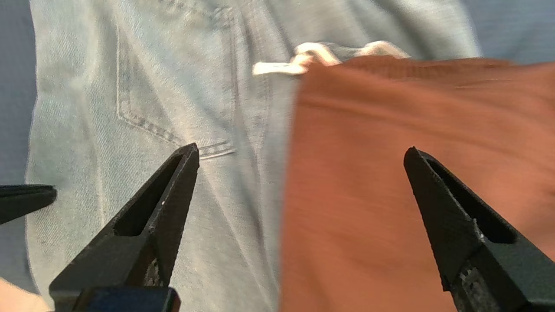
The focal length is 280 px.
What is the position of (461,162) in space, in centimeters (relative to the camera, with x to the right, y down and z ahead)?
(14.9, 0.4, 22.7)

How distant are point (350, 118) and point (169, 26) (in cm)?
15.8

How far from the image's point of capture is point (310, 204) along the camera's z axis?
0.736 feet

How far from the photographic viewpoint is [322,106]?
232mm

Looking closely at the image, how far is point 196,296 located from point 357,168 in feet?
0.586

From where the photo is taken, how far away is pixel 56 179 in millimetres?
240

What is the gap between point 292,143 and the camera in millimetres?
231

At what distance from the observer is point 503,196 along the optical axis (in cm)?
22.5

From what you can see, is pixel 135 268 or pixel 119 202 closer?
pixel 135 268

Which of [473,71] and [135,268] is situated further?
[473,71]

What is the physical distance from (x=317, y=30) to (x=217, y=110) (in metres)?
0.103

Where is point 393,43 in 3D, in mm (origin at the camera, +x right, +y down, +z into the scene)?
(94, -92, 227)

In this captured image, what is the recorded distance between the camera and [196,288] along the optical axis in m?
0.243

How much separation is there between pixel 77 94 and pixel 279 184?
0.185 metres

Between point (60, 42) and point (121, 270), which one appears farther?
point (60, 42)

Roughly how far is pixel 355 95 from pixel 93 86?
21.6 centimetres

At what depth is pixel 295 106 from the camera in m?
0.232

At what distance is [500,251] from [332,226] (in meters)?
0.160

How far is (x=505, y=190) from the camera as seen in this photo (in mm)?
224

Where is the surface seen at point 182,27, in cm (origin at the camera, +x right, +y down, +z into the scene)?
(-7.4, -10.0, 21.3)

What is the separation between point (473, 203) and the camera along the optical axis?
8.3cm
